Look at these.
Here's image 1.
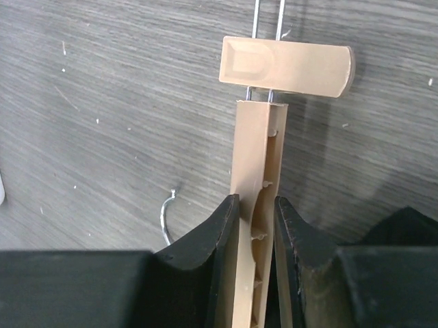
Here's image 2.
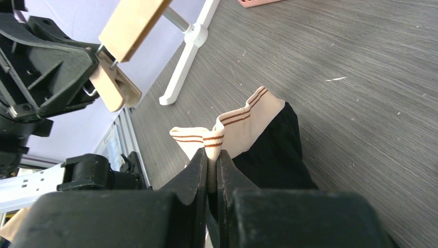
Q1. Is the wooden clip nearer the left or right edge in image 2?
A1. left

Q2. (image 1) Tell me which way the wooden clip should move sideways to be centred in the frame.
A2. left

